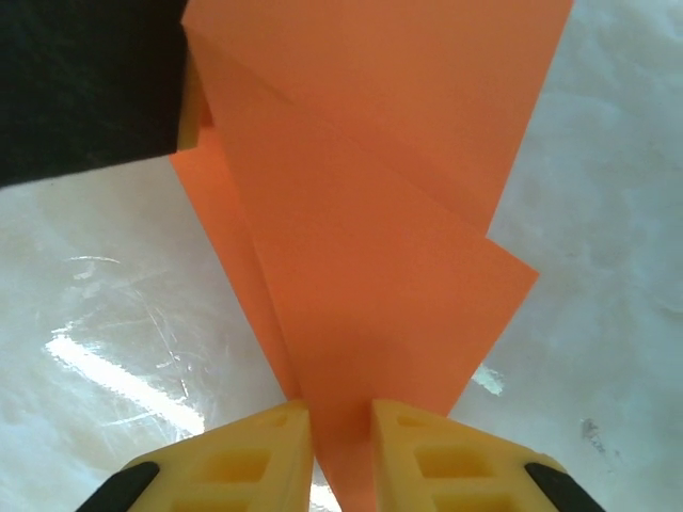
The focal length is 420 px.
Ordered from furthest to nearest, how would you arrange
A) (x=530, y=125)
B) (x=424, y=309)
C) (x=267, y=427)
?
(x=530, y=125)
(x=424, y=309)
(x=267, y=427)

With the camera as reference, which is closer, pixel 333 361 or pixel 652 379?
pixel 333 361

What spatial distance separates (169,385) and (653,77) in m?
0.165

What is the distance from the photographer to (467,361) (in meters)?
0.107

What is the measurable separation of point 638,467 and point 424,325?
0.095 metres

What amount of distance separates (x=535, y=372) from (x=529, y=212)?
0.048 metres

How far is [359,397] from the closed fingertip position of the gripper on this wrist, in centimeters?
0.6

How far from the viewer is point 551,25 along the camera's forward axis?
11.5cm

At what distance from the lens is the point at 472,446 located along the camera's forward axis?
2.71 inches

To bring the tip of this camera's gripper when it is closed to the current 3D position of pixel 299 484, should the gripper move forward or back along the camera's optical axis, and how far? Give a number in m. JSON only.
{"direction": "back", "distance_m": 0.024}

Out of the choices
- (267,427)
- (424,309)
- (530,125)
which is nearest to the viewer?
(267,427)

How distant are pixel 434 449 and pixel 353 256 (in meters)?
0.040

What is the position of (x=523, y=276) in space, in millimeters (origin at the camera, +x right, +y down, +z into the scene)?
(46, 4, 105)

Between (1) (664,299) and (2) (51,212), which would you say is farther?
(1) (664,299)

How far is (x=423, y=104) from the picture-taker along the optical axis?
102mm

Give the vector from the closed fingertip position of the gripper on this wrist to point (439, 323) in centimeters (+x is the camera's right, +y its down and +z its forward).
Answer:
(2.3, -2.0, 0.7)

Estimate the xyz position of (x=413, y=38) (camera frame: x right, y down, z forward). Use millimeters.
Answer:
(17, -52, 99)

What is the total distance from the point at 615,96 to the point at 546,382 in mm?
87

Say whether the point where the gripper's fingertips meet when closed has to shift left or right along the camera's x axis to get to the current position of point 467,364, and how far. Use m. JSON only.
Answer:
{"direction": "right", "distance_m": 0.032}

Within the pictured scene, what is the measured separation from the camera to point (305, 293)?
0.088 meters

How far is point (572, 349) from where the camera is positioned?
0.411ft

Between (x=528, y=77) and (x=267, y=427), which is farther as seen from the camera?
(x=528, y=77)

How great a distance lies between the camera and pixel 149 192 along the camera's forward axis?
0.354 feet

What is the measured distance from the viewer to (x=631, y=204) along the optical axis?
0.125m

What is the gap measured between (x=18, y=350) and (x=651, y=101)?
0.189 meters

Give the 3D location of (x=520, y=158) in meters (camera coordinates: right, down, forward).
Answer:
(0.051, -0.029, 0.119)

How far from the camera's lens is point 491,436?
7.1 centimetres
